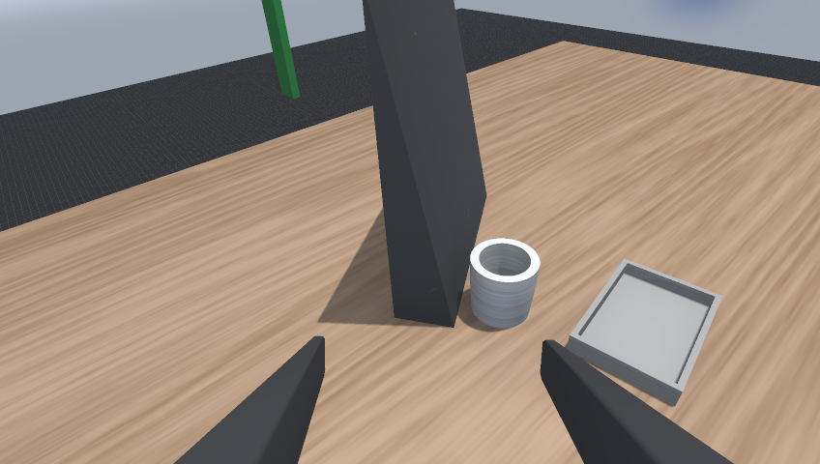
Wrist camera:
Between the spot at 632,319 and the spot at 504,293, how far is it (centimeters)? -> 8.2 cm.
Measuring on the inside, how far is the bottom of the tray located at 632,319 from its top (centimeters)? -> 0.9 cm.
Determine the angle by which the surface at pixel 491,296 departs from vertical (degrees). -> 2°.
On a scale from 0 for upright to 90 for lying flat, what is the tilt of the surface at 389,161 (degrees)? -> 0°.
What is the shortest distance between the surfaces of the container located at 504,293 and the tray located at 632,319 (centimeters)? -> 2.8 cm.
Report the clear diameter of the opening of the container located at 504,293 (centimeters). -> 2.9 cm.
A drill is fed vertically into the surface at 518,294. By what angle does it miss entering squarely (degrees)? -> 88°.
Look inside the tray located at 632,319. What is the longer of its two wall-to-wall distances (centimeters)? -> 7.6 cm.
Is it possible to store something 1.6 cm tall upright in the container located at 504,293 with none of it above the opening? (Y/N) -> Y.
